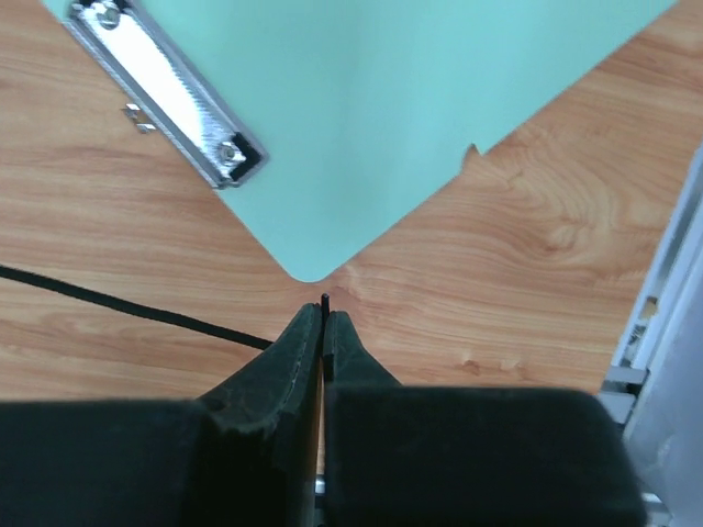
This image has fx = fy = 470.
the surface at (636,225) distance from the surface at (91,158): 26.6 centimetres.
depth to the surface at (107,389): 25.0 centimetres.
depth reading for the surface at (636,225): 24.0 centimetres.
direct distance the surface at (191,381)–the surface at (43,360): 7.7 centimetres.
camera-to-surface at (43,360) distance: 24.2 centimetres.
camera range to the surface at (149,202): 21.9 centimetres.
farther object (the surface at (91,158) | the surface at (191,381)): The surface at (191,381).
